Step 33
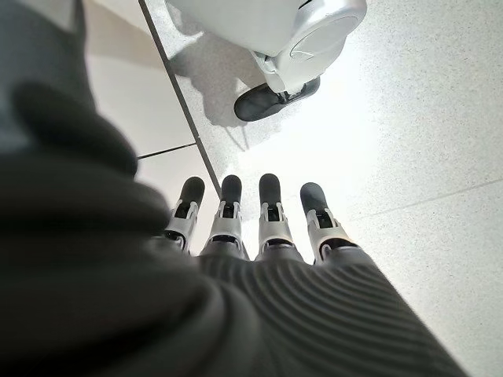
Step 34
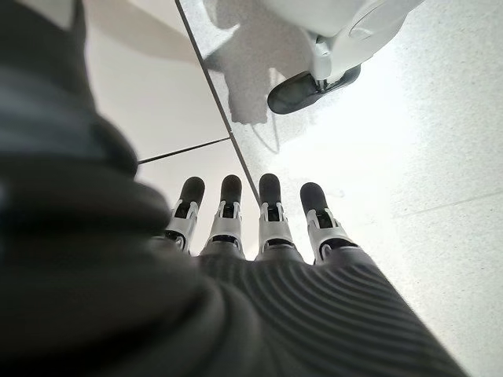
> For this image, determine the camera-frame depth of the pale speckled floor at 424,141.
around 43.2 centimetres
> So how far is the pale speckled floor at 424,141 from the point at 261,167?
around 31.0 centimetres
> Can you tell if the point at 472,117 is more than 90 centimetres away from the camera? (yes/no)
no
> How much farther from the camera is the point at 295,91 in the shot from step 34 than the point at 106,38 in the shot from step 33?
13.3 centimetres
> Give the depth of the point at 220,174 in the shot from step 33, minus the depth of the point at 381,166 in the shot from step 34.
9.4 centimetres
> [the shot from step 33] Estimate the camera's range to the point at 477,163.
around 45.3 centimetres
